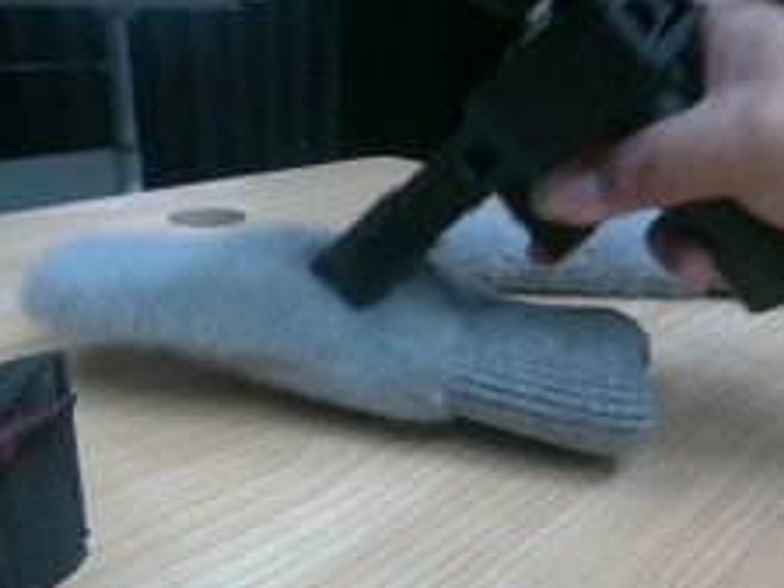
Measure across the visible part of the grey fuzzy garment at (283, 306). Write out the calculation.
Actual size ~ 20.7 cm
Edges: (57, 248), (650, 400)
Apparent size = sqrt((650 - 57)**2 + (400 - 248)**2) = 612 px
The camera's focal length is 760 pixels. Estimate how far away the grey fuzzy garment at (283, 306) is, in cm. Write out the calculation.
Distance = focal length * actual size / apparent size = 760 * 20.7 / 612 = 25.7 cm
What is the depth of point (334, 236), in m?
0.27
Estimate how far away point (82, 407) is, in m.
0.27
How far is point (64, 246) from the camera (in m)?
0.27
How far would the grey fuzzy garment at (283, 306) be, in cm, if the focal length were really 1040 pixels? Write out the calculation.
Distance = focal length * actual size / apparent size = 1040 * 20.7 / 612 = 35.2 cm
